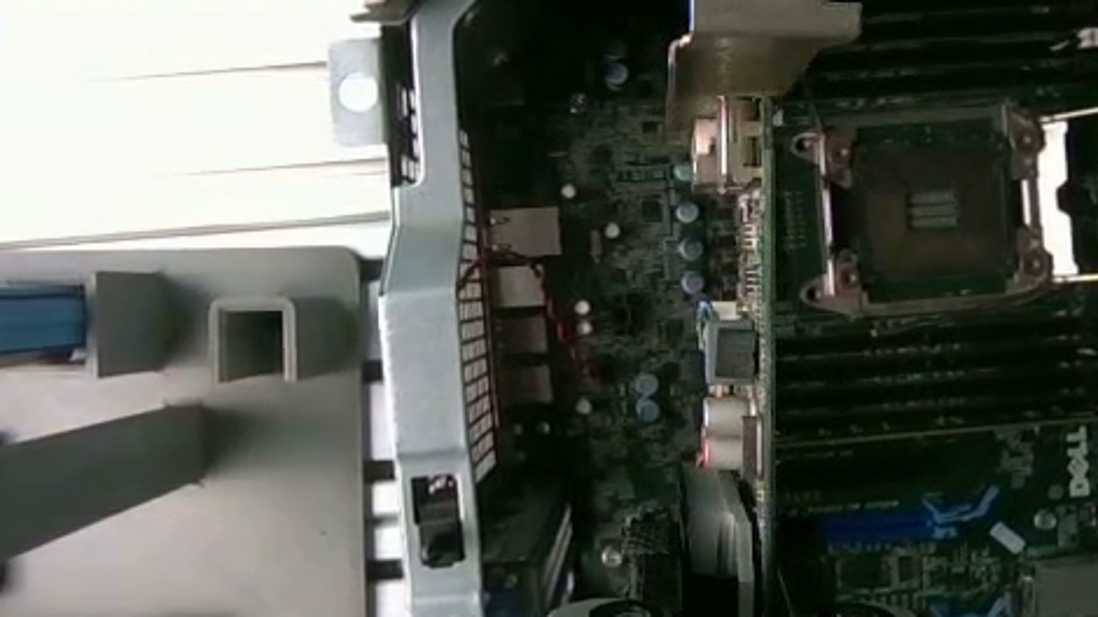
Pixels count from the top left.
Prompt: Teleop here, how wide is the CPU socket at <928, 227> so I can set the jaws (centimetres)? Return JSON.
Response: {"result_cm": 8.1}

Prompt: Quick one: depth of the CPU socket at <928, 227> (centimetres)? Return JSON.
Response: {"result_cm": 34.5}

